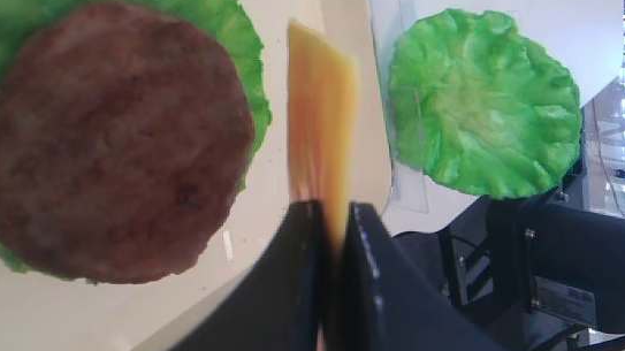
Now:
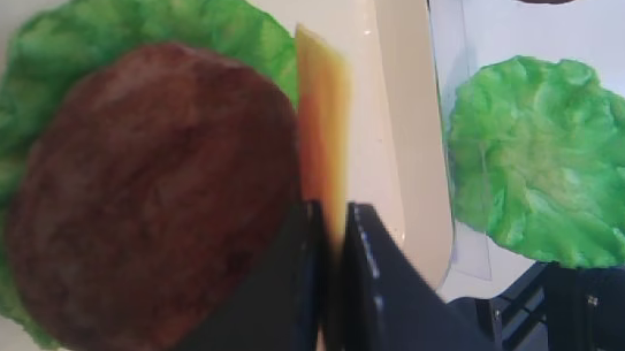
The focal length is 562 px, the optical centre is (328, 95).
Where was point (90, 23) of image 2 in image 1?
out of view
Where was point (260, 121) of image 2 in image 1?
[199, 70]
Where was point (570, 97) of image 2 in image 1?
[493, 45]
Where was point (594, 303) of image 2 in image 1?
[531, 235]
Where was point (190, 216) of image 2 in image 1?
[139, 154]
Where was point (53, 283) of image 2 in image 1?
[18, 210]
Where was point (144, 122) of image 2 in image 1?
[91, 71]
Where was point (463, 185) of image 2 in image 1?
[402, 130]
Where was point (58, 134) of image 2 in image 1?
[14, 82]
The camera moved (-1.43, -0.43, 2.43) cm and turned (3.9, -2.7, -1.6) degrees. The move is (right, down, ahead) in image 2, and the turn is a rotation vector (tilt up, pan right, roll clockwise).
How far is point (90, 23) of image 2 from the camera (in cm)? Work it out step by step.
In image 1: out of view, so can't triangulate
Depth by eye ≈ 15.9 cm
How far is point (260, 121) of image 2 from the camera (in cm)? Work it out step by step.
In image 1: (199, 70)
Lens distortion: small
Without the rotation = (199, 70) rotated by (-3.9, 2.7, 1.6) degrees = (227, 105)
Parallax in x = 227 - 260 = -33 px
Pixels from centre = 227 - 328 = -101 px
Depth = (focal length · move right - pixels from centre · move ahead) / parallax = (562 · (-1.43) - (-101) · 2.43) / (-33) = (-803.66 - (-245.43)) / (-33) = -558.23 / (-33) = 16.9 cm
